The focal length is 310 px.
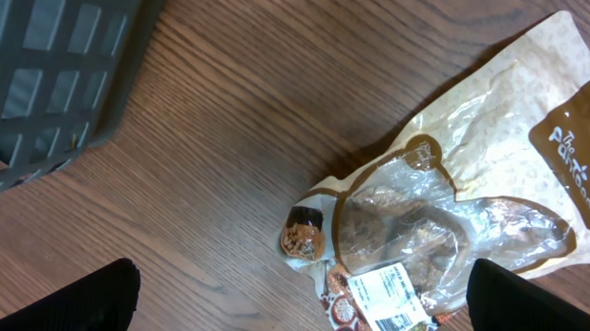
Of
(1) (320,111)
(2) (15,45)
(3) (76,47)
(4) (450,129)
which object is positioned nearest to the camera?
(2) (15,45)

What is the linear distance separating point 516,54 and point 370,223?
0.13 metres

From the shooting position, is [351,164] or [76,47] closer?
[76,47]

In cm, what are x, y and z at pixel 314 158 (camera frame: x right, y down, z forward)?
(1.4, -0.5, 22.5)

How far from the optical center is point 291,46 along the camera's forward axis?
213 mm

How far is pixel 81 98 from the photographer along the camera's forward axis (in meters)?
0.18

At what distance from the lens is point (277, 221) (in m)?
0.24

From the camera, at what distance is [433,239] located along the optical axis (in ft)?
0.64

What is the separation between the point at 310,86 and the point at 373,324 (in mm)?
171

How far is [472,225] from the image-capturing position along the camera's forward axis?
0.624ft

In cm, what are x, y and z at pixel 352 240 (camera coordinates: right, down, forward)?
(3.7, 4.9, 20.0)

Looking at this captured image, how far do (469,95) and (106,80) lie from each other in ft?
0.73

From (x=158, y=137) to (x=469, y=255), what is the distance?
240 millimetres

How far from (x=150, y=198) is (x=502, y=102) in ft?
0.86

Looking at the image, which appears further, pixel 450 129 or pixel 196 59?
pixel 196 59

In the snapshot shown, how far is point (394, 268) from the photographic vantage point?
0.20 meters

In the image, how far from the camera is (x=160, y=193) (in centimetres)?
25.9

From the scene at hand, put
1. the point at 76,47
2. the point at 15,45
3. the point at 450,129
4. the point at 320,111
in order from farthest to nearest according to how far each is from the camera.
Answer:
the point at 320,111
the point at 450,129
the point at 76,47
the point at 15,45

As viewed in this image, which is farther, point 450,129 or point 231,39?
point 231,39

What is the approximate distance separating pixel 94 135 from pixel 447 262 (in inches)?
10.28

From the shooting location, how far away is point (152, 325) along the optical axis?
291 mm

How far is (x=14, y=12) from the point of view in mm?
122

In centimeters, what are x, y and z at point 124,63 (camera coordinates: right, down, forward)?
(-11.9, -7.1, 21.7)
